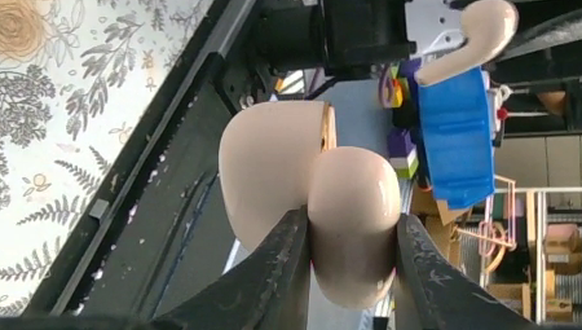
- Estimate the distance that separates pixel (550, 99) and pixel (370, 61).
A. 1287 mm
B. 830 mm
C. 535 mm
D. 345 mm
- A
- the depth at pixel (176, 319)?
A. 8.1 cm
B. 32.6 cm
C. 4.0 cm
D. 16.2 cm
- A
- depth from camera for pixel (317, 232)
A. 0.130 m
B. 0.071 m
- A
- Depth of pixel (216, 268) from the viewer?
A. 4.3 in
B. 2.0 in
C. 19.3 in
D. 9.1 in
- C
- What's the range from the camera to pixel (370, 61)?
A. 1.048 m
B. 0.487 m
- B
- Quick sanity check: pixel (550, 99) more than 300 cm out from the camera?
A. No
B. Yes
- A
